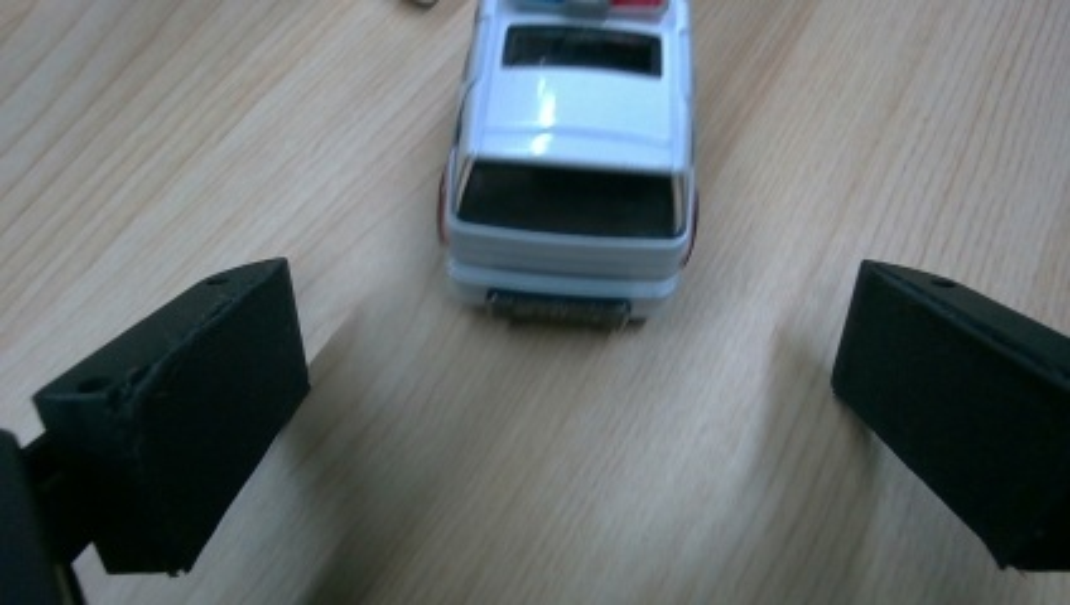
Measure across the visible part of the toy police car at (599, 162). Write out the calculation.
Physical size ~ 3.4 cm
Opposite edges: (447, 162), (690, 162)
Size in the image = 690 - 447 = 243 px
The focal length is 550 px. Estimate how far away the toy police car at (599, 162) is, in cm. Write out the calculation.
Distance from the camera = focal length * physical size / size in the image = 550 * 3.4 / 243 = 7.7 cm
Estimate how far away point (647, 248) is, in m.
0.079
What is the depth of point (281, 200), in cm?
10.9
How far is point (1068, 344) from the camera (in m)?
0.061
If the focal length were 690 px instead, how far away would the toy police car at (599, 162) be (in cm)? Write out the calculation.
Distance from the camera = focal length * physical size / size in the image = 690 * 3.4 / 243 = 9.7 cm
